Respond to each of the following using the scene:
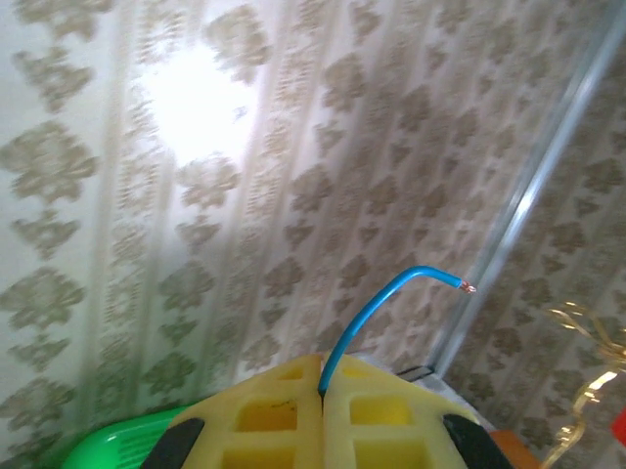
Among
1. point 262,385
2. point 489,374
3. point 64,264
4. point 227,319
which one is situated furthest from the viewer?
point 489,374

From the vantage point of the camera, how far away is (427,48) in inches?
19.70

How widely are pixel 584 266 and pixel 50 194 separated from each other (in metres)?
0.887

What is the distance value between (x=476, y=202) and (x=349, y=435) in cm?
78.4

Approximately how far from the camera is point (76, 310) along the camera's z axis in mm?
385

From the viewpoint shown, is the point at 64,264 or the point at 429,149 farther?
the point at 429,149

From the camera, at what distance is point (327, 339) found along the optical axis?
67.8 centimetres

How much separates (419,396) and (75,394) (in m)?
0.486

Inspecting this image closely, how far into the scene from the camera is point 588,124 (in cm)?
74.9

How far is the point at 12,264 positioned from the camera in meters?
0.332

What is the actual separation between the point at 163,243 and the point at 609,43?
869mm

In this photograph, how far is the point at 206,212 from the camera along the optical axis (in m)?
0.422

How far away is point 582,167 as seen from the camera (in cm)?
75.9

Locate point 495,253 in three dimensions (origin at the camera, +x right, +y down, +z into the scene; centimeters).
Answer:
(41.0, 4.2, 86.8)

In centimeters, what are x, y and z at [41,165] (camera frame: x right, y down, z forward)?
(-22.7, -5.8, 31.2)

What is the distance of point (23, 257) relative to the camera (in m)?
0.335

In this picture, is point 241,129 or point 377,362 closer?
point 241,129

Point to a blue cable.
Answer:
(380, 300)
